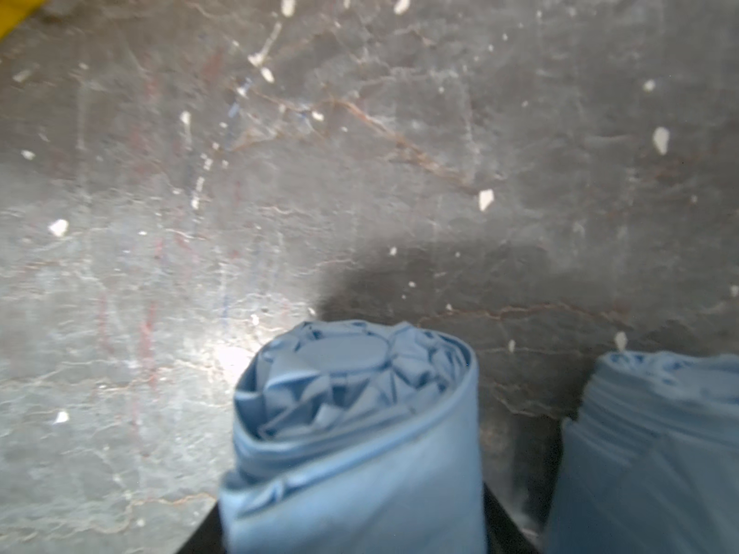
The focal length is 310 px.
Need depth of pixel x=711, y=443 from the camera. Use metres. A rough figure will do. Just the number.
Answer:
0.06
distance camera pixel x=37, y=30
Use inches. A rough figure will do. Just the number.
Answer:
4
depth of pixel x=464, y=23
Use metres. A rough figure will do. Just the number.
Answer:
0.09
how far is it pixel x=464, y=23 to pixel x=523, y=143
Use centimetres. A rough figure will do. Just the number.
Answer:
4
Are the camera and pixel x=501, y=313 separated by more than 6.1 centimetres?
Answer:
Yes
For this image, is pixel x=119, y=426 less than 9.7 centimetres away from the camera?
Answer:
No
